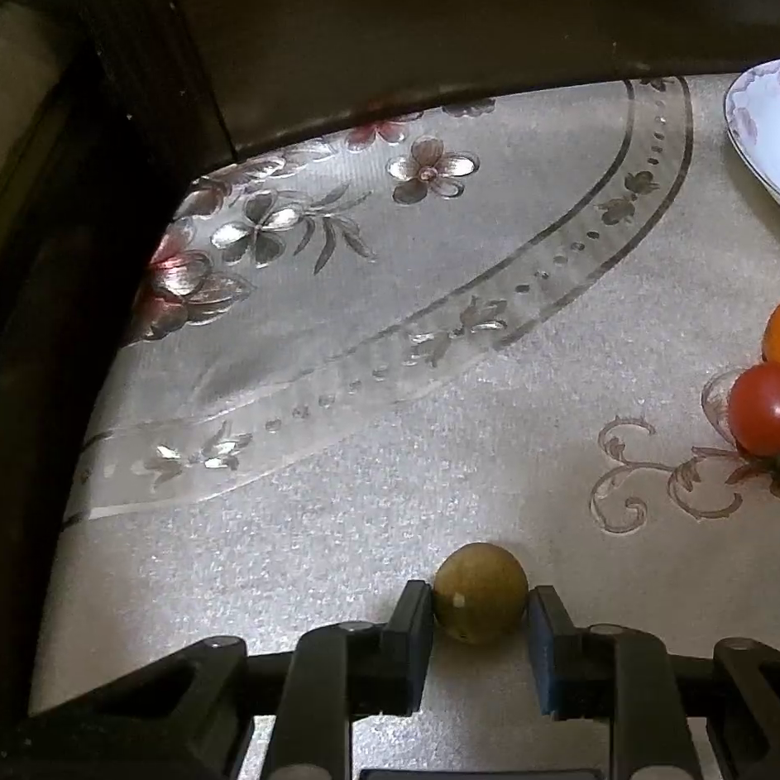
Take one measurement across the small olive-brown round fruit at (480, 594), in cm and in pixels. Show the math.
Real size ~ 2.5 cm
Edge pixels: (468, 544), (493, 643)
Apparent size = sqrt((493 - 468)**2 + (643 - 544)**2) = 102 px
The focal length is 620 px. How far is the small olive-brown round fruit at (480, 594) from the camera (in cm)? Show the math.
Depth = focal length * real size / apparent size = 620 * 2.5 / 102 = 15.2 cm
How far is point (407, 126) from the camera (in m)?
0.27
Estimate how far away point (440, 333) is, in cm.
21.8
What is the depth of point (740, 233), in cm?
23.2
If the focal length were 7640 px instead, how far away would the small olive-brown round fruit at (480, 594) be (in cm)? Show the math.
Depth = focal length * real size / apparent size = 7640 * 2.5 / 102 = 187.3 cm
